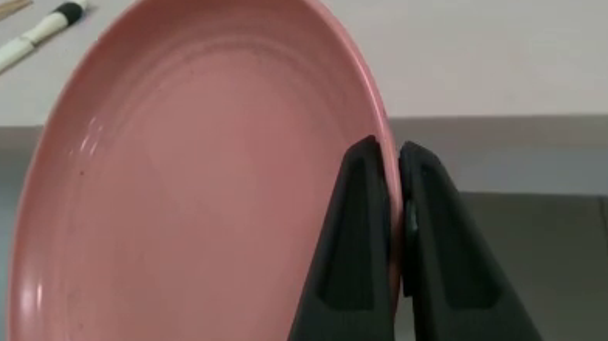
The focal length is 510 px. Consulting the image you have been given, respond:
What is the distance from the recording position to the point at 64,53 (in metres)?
0.413

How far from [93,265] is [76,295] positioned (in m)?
0.012

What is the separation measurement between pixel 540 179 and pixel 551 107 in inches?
1.87

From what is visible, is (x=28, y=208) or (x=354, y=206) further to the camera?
(x=28, y=208)

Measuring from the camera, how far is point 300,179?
14.6 centimetres

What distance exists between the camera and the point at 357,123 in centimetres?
12.8

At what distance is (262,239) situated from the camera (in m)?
0.153

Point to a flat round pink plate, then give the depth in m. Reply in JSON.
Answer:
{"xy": [186, 202], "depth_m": 0.174}

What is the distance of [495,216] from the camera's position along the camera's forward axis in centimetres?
62.8

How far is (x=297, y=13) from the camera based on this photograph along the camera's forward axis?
0.452 feet

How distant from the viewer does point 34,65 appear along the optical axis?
15.93 inches

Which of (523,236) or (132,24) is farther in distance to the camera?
(523,236)

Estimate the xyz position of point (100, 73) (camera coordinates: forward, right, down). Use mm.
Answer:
(186, -72, -34)

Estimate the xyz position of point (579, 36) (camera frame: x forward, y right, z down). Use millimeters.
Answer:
(244, 141, -69)

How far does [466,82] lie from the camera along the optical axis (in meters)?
0.233

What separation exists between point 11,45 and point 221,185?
357 millimetres

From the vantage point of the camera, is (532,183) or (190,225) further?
(532,183)

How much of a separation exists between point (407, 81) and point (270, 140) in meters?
0.117
